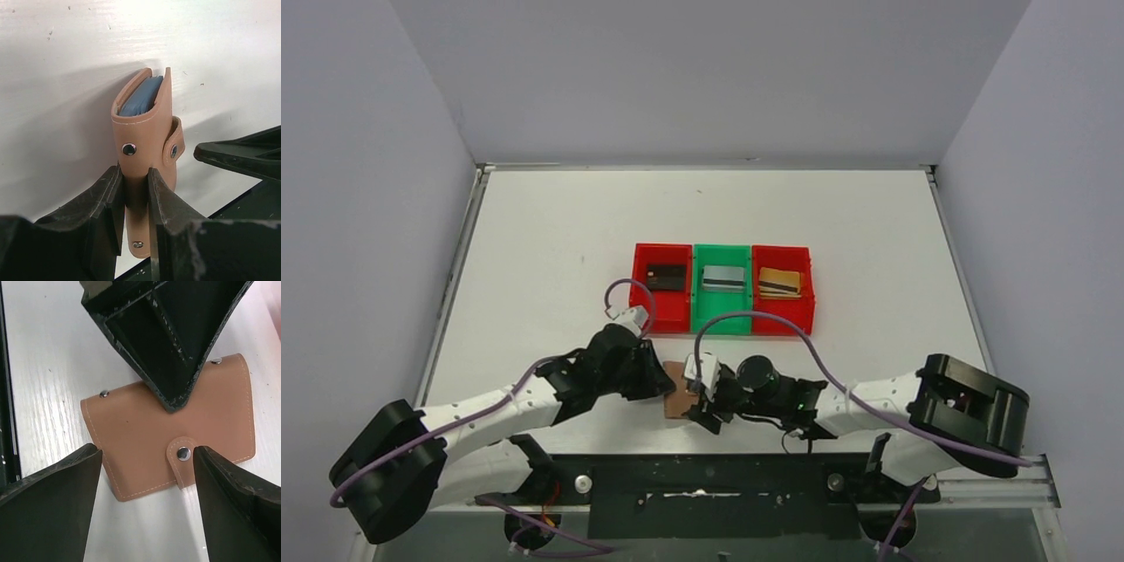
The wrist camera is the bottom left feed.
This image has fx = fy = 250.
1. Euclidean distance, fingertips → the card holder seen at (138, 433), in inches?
The fingertips are 0.7 in from the card holder seen at (138, 433).
